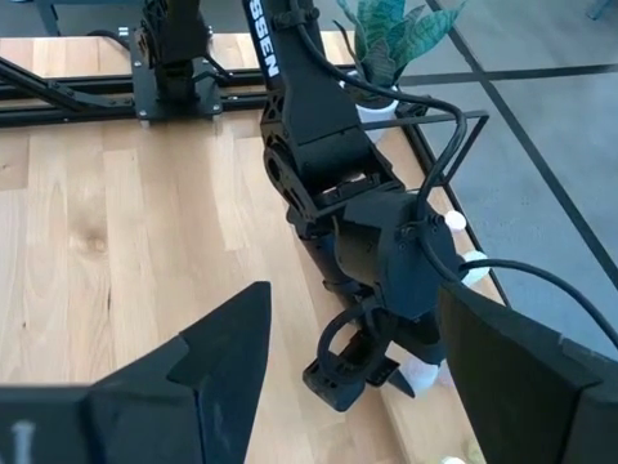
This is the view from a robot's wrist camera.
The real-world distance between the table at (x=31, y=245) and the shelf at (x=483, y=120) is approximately 58.4 centimeters.
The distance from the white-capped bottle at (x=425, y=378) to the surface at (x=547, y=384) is 34.4 centimeters.
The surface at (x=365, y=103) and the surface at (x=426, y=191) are 43.4 centimeters apart.
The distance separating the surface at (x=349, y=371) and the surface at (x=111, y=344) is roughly 29.1 centimeters.
